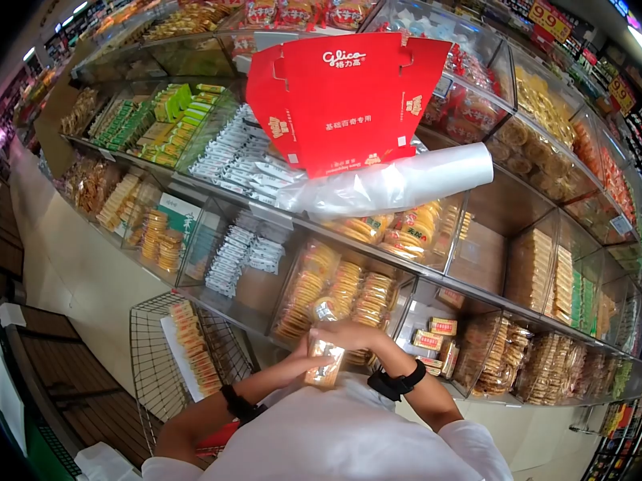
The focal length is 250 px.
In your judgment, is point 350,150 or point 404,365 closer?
point 404,365

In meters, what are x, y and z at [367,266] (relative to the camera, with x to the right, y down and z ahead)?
(0.129, 0.072, 0.670)

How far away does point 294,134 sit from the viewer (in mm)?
371

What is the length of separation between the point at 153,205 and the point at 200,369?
645mm

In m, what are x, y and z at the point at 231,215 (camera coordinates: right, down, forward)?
(-0.297, -0.082, 0.779)

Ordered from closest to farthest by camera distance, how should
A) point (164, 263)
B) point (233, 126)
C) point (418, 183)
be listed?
1. point (418, 183)
2. point (233, 126)
3. point (164, 263)

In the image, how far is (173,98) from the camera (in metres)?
0.537

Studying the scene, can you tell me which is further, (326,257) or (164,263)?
(164,263)

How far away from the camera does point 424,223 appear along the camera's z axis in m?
0.481

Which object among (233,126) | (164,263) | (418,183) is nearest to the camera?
(418,183)

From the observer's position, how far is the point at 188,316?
31.68 inches

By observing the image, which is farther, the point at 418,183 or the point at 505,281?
the point at 505,281

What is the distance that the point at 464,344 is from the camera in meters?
0.708

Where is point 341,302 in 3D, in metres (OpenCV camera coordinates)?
(0.052, 0.161, 0.627)

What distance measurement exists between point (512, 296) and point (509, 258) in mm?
125

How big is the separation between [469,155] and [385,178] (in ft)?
0.539

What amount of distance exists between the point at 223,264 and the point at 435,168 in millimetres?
674

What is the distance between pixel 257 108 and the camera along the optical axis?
0.338 meters

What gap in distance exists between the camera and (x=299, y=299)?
64.2cm

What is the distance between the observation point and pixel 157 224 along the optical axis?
27.79 inches

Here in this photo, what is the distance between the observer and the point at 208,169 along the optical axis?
19.58 inches

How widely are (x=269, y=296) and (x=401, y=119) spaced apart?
60.7cm

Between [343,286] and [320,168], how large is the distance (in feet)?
1.127
